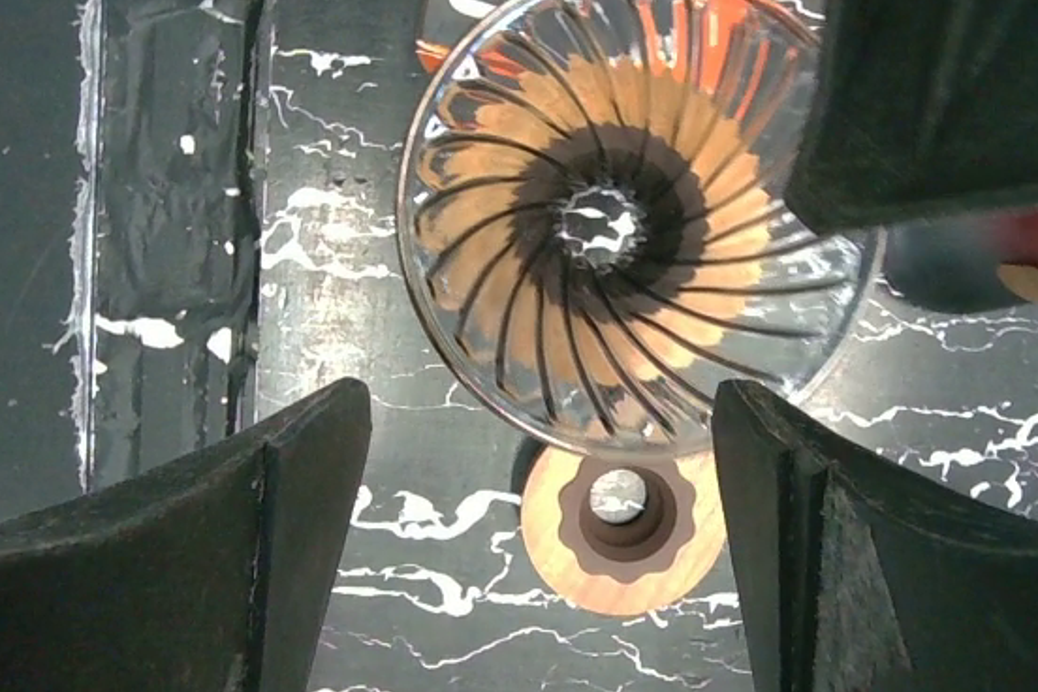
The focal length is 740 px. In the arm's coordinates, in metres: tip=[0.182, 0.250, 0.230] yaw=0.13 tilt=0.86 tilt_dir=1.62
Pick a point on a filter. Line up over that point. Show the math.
Filter: pixel (606, 254)
Spot straight below the gripper: (509, 332)
Error right in the picture ≈ 0.024 m
Error up in the picture ≈ 0.032 m
Picture right, in the arm's axes = (cos(yaw), sin(yaw)) = (cos(0.13), sin(0.13)) = (0.992, 0.130)
Picture up, in the arm's axes = (-sin(yaw), cos(yaw)) = (-0.130, 0.992)
Move = error right × picture right + error up × picture up = 0.024 × (0.992, 0.130) + 0.032 × (-0.130, 0.992) = (0.020, 0.035) m
New position = tip + move = (0.182, 0.250) + (0.020, 0.035) = (0.202, 0.285) m
Distance to move = √(0.020² + 0.035²) = 0.040 m
Lined up already (within 0.02 m)? 0.040 ≥ 0.02, so no
